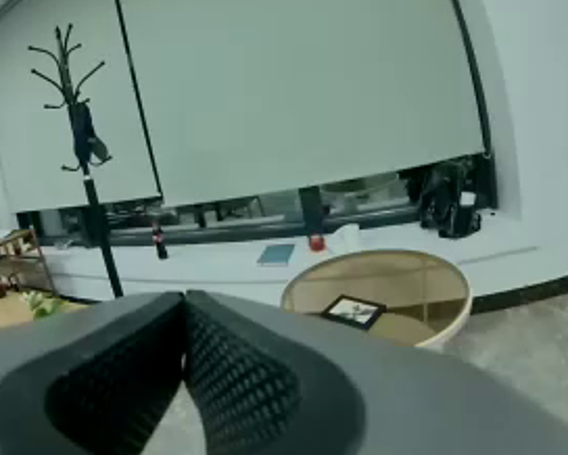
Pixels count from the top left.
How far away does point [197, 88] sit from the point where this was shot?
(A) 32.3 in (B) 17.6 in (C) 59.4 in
C
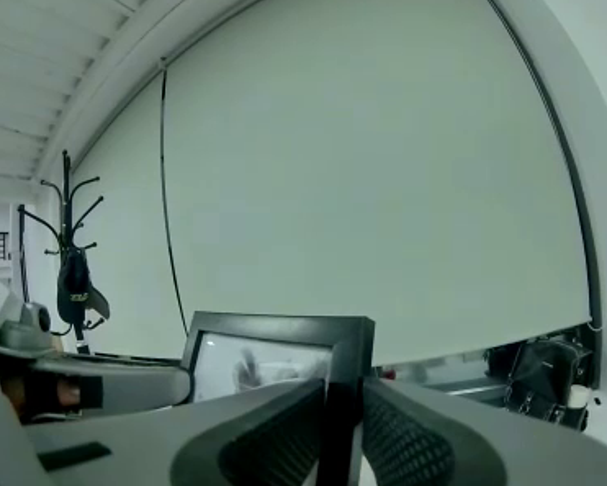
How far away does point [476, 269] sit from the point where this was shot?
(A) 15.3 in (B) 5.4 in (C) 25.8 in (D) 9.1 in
C
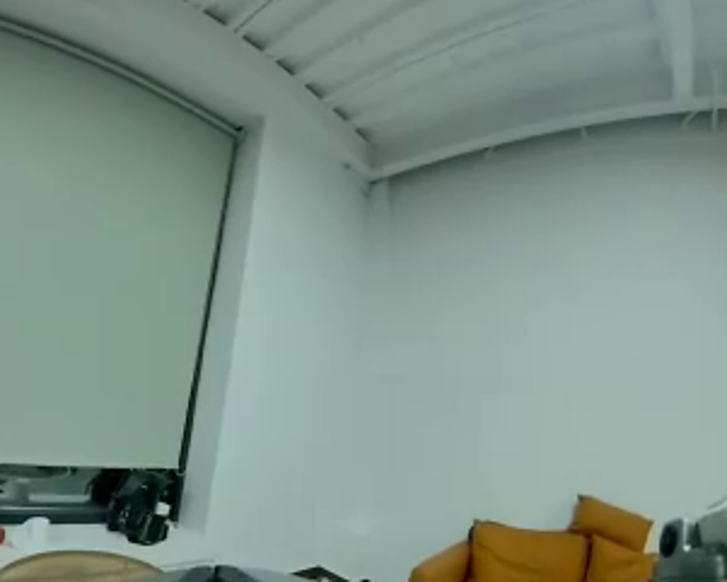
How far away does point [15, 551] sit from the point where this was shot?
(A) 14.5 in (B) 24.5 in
B
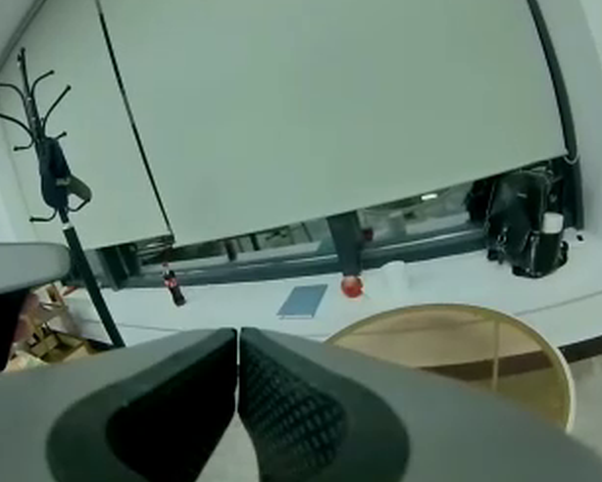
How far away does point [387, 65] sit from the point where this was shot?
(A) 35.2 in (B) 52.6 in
A
